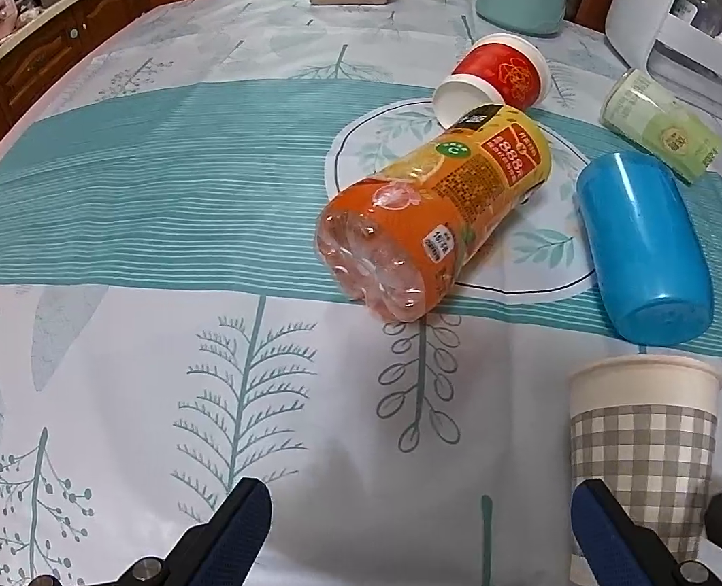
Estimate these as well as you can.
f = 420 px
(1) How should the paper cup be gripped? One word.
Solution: Gently
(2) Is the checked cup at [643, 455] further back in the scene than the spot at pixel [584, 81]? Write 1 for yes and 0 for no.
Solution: 0
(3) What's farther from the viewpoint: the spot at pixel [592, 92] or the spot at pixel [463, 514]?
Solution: I think the spot at pixel [592, 92].
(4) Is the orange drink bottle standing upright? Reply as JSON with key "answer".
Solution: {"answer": "no"}
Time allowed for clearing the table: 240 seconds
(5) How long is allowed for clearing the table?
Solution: 240 seconds
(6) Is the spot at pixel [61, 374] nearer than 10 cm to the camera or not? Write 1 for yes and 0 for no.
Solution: 0
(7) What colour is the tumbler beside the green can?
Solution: Bright blue
